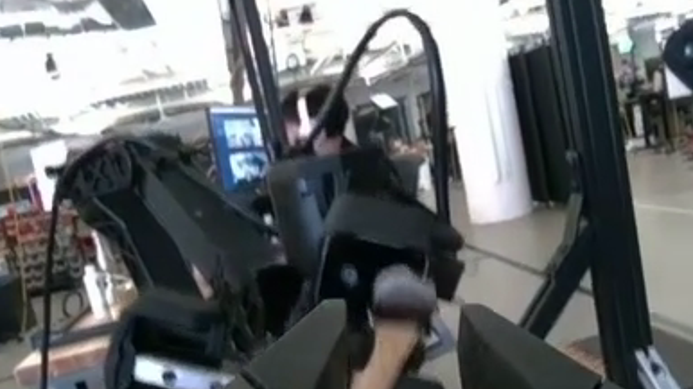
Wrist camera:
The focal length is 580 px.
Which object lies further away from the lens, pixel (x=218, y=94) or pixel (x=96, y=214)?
pixel (x=218, y=94)
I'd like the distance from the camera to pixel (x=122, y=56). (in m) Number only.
5.1
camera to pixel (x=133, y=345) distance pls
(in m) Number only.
0.2
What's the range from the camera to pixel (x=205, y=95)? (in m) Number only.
5.2
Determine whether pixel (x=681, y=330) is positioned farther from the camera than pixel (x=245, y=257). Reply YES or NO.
YES
